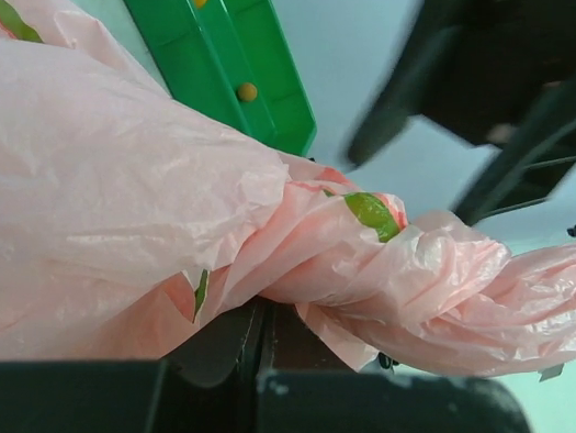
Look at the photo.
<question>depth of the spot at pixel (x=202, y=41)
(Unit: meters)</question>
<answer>Estimated at 0.377 m.</answer>
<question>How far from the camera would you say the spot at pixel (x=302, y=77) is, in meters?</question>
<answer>0.702 m or so.</answer>
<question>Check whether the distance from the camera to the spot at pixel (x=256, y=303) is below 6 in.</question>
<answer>yes</answer>
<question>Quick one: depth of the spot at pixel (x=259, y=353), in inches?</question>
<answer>Looks like 3.3 in.</answer>
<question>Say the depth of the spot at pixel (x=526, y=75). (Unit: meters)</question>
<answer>That's 0.188 m.</answer>
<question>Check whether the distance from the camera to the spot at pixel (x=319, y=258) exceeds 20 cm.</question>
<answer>no</answer>
